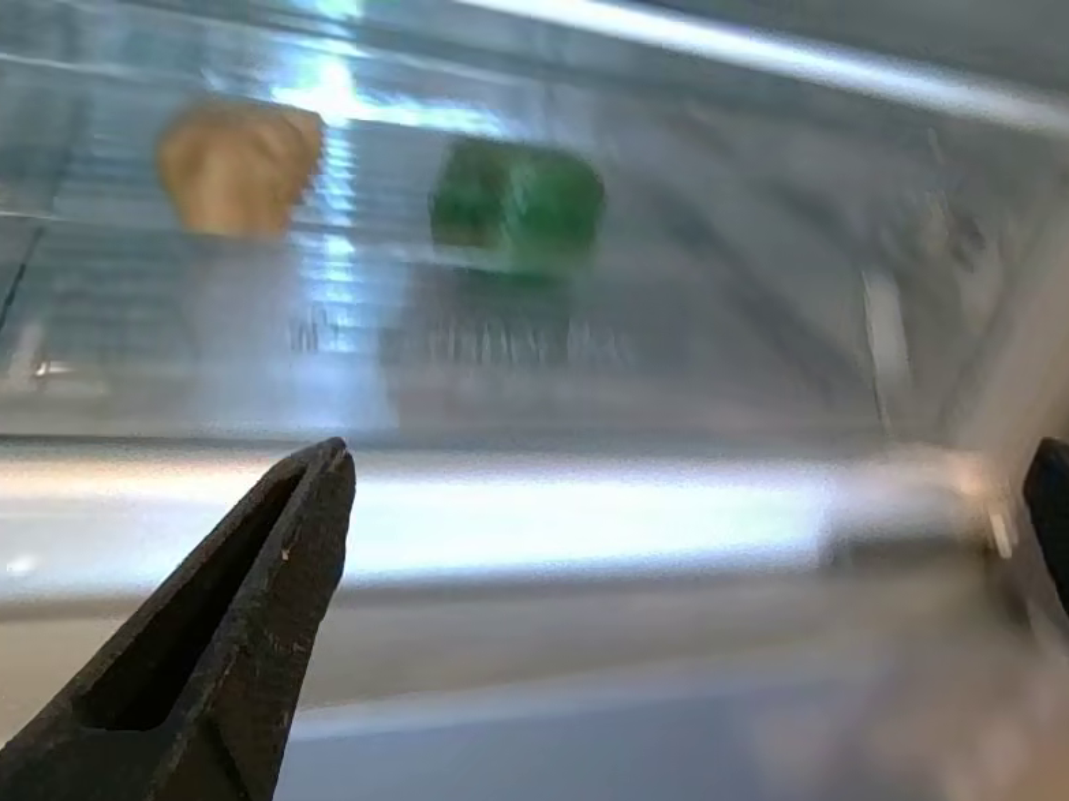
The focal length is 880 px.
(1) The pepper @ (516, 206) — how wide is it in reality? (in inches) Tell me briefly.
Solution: The pepper @ (516, 206): about 2.3 inches.
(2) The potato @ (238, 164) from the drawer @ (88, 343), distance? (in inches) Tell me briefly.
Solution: 3.0 inches or so.
